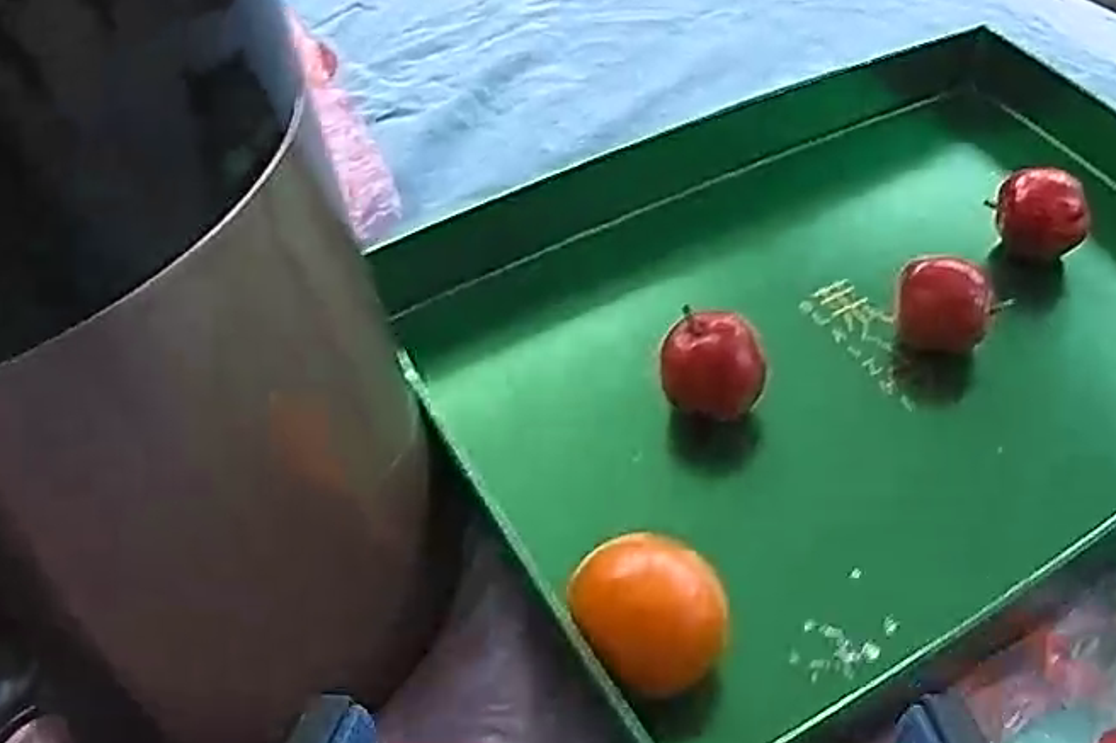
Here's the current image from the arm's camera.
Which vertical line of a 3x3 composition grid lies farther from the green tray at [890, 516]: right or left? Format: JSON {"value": "left"}
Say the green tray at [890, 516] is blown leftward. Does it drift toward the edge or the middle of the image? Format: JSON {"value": "the middle"}
